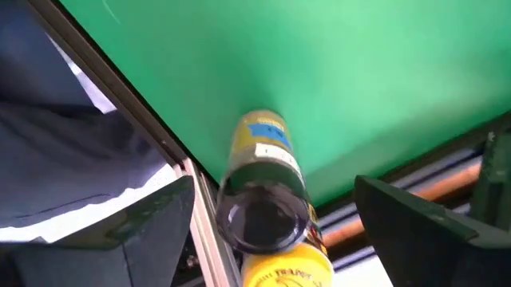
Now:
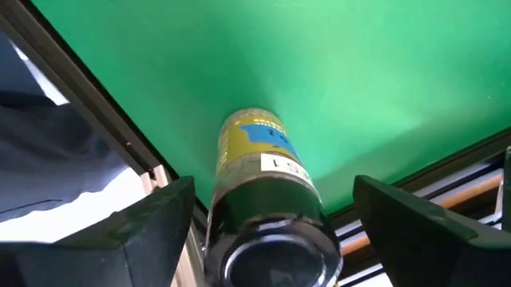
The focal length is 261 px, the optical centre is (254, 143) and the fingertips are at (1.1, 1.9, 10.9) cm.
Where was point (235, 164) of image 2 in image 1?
[239, 154]
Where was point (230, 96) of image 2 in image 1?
[241, 99]
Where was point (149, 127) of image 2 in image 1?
[177, 126]
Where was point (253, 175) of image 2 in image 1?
[250, 160]
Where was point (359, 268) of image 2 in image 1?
[353, 249]
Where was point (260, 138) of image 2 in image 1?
[259, 131]
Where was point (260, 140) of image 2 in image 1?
[259, 133]
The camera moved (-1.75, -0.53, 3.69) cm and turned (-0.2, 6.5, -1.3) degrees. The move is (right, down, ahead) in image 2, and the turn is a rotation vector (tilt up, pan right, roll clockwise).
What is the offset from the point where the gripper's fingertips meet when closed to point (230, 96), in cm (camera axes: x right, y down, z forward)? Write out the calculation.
Same point in image 1: (241, 99)
Lens distortion: small
Without the rotation = (241, 99) rotated by (0.2, -6.5, 1.3) degrees = (212, 97)
Disparity in x = 212 - 230 = -18 px
Pixels from centre = 212 - 254 = -42 px
Depth = (focal length * move right - pixels from centre * move ahead) / disparity = (261 * (-1.75) - (-42) * 3.69) / (-18) = (-456.75 - (-154.98)) / (-18) = -301.77 / (-18) = 16.8 cm
Right of the camera = (x - centre x) * depth / focal length = (230 - 254) * 16.8 / 261 = -1.5 cm
Down from the camera = (y - centre y) * depth / focal length = (96 - 143) * 16.8 / 261 = -3.0 cm
From the fingertips = (right, down, depth) - fingertips = (-1.5, -3.0, 16.8) - (1.1, 1.9, 10.9) = (-2.6, -4.9, 5.9) cm
Between the fingers? no
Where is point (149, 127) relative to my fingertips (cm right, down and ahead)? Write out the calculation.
Same point in image 1: (177, 126)
Lens distortion: small
Without the rotation = (177, 126) rotated by (0.2, -6.5, 1.3) degrees = (144, 122)
Disparity in x = 144 - 149 = -5 px, too small to triangulate
Estimated depth: about 16.5 cm
Right of the camera = (x - centre x) * depth / focal length = (149 - 254) * 16.5 / 261 = -6.6 cm
Down from the camera = (y - centre y) * depth / focal length = (127 - 143) * 16.5 / 261 = -1.0 cm
From the fingertips = (right, down, depth) - fingertips = (-6.6, -1.0, 16.5) - (1.1, 1.9, 10.9) = (-7.7, -2.9, 5.6) cm
Between the fingers? no
